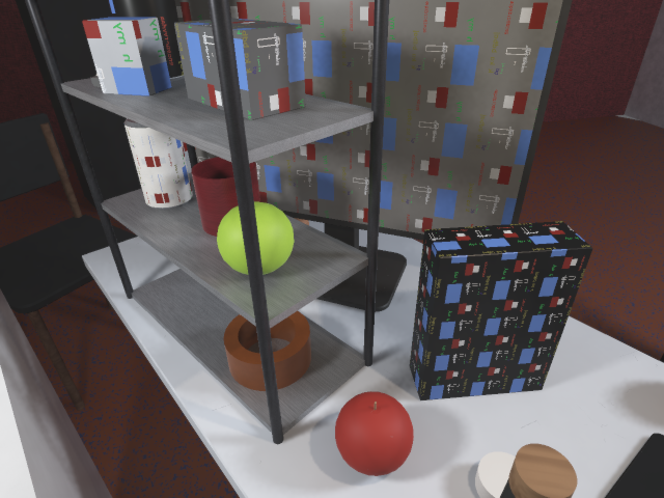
<question>How much further from the camera does the can at [159, 166] appear to be than the box at [493, 306] (m)? Answer in JSON.</question>
<answer>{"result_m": 0.107}</answer>
<question>How much further from the camera does pixel [93, 418] appear to be than pixel [314, 418] (m)? Answer in JSON.</question>
<answer>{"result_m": 0.919}</answer>
<question>How much further from the camera does pixel [133, 408] appear to be than pixel [16, 488] (m)? Answer in JSON.</question>
<answer>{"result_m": 1.160}</answer>
<question>How much further from the camera does pixel [417, 210] appear to be than pixel [370, 31] (m)? Answer in JSON.</question>
<answer>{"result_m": 0.103}</answer>
